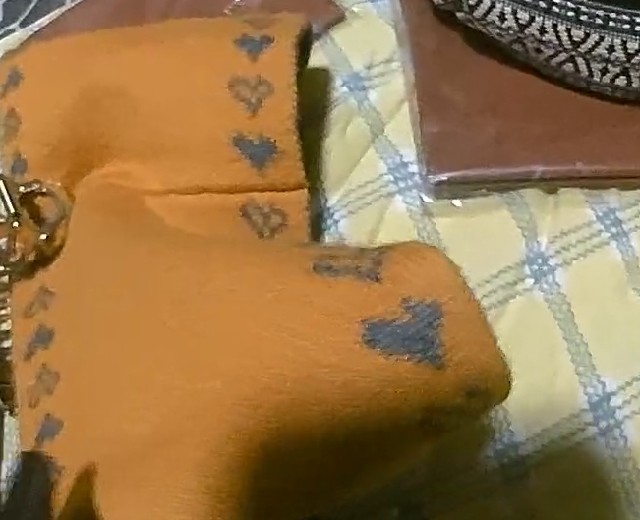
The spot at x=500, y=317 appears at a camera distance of 6.3 inches.
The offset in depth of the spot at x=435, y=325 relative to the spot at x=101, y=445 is -1.2 inches.
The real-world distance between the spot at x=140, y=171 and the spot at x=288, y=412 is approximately 4.4 inches.
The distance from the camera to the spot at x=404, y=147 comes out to 7.6 inches.
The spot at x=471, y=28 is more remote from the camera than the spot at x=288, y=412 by 4.2 inches.
